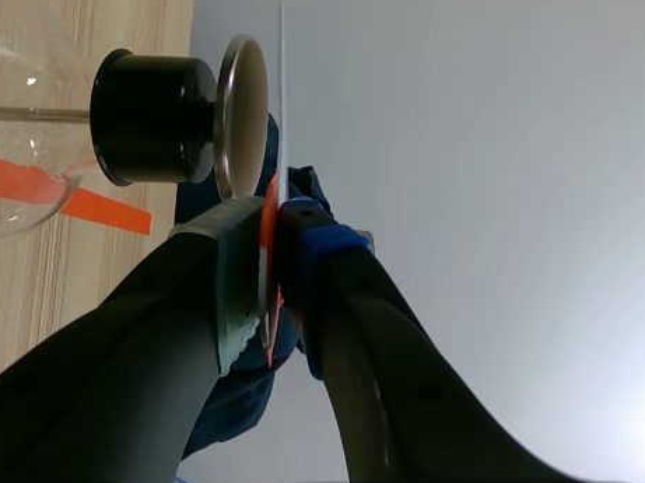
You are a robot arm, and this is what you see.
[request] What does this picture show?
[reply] Two dark gripper jaws hold something thin and orange-edged in front of a dark blue cloth-like item, beside a black cylinder with a round metal-rimmed disc, with a clear object, wood-grain surface and plain grey area around them.
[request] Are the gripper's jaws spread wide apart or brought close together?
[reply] Close together at the tips
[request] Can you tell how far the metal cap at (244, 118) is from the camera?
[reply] 15.0 centimeters
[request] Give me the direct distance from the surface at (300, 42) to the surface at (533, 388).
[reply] 106.1 centimeters
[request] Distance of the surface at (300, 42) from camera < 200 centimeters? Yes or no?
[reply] yes
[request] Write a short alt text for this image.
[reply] A gripper's dark jaws close together near a black cylindrical part with a round disc.
